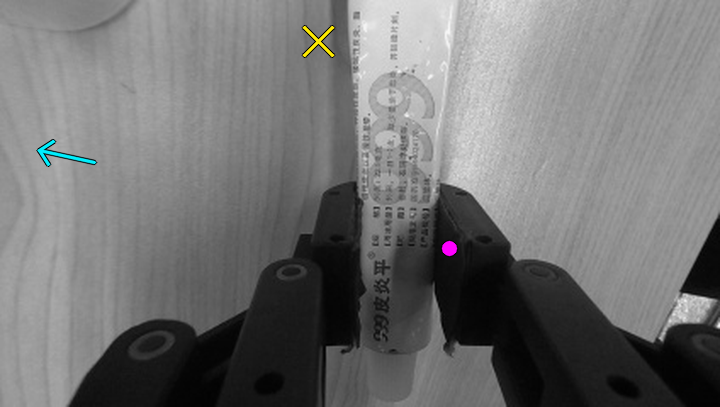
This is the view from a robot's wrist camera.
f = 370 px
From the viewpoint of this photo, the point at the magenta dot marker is 0.082m away.
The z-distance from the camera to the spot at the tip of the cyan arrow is 0.109m.
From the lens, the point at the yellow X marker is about 0.102m away.
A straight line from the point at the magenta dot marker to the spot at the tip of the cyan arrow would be 0.122m long.
